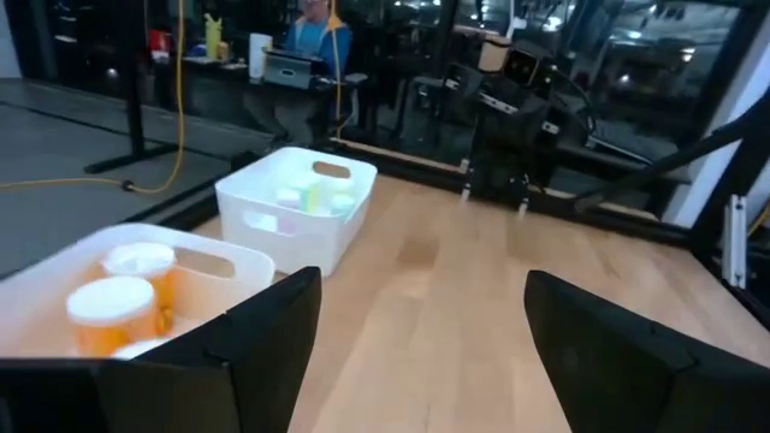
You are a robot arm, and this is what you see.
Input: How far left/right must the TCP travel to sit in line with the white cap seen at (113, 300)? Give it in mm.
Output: left by 184
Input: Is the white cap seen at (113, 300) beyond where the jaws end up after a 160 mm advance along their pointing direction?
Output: No
